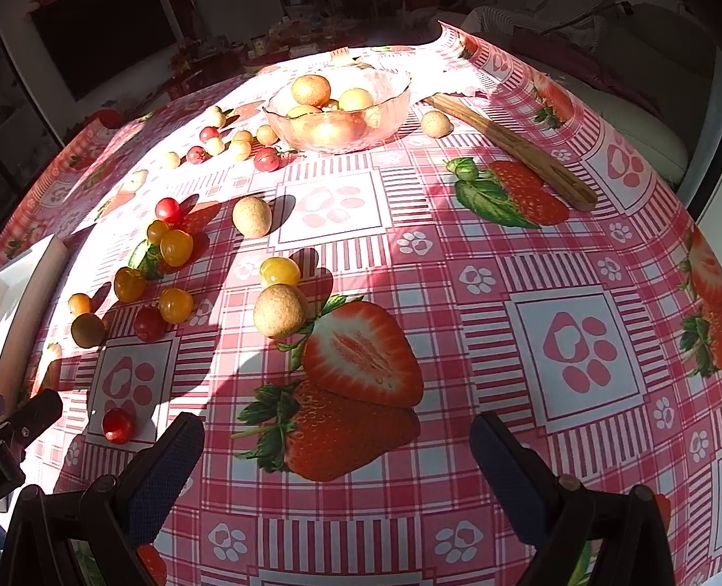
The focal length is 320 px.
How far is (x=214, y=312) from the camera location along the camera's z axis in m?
0.168

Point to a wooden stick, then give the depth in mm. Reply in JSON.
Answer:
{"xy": [514, 149], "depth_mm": 223}

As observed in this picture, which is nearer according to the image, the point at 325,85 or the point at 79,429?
the point at 79,429

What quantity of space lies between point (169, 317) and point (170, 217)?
0.354 feet

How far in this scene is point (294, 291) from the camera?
14.4cm

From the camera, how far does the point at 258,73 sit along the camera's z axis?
486mm

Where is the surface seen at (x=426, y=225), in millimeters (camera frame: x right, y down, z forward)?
(40, -41, 187)

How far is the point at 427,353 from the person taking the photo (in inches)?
5.56

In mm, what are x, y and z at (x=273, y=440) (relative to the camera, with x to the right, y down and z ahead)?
(-38, 64, 125)

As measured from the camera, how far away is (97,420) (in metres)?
0.133

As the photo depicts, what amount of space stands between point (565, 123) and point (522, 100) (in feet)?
0.242

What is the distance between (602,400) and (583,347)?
0.029 meters

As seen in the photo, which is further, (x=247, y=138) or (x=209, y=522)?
(x=247, y=138)

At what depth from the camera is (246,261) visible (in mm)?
188

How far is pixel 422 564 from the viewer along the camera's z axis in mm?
88

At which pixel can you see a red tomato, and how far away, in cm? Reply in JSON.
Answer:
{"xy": [118, 425], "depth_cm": 11.8}

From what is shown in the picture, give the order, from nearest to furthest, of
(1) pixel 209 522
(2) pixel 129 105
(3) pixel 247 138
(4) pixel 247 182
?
(1) pixel 209 522 → (4) pixel 247 182 → (3) pixel 247 138 → (2) pixel 129 105

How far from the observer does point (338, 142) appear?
223 mm

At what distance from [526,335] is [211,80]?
3601mm

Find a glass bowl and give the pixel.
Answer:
(385,113)
